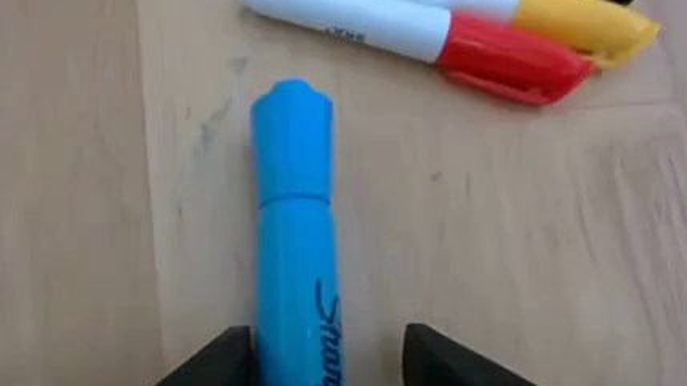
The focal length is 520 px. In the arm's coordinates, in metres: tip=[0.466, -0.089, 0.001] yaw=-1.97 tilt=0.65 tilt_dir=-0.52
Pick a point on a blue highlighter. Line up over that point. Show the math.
Blue highlighter: at (298, 271)
Spot straight below the gripper: (323, 346)
Offset right in the picture ≈ -0.008 m
Offset up in the picture ≈ 0.011 m
Picture right, in the arm's axes = (cos(yaw), sin(yaw)) = (cos(-1.97), sin(-1.97)) = (-0.389, -0.921)
Picture up, in the arm's axes = (-sin(yaw), cos(yaw)) = (0.921, -0.389)
Move = offset right × picture right + offset up × picture up = -0.008 × (-0.389, -0.921) + 0.011 × (0.921, -0.389) = (0.013, 0.003) m
Target = tip + move = (0.466, -0.089) + (0.013, 0.003) = (0.479, -0.086) m
Distance to move = √(0.013² + 0.003²) = 0.013 m
Already lined up (within 0.02 m)? 0.013 < 0.02, so yes
